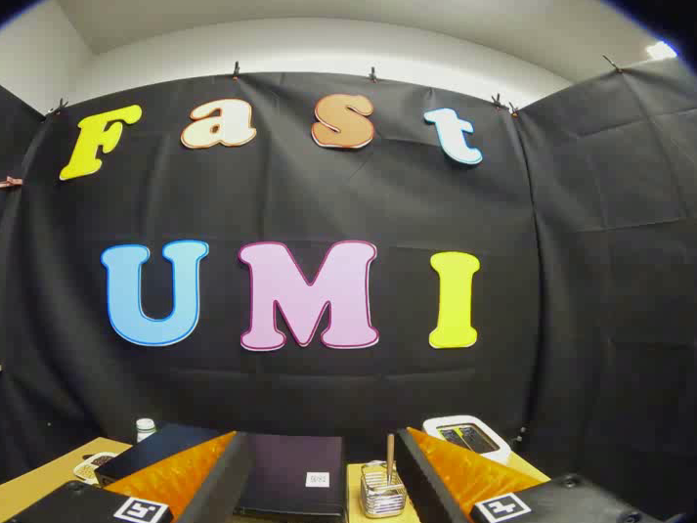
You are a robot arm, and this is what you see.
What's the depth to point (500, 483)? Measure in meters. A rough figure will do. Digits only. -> 0.07
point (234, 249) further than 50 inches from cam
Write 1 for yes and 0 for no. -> 0
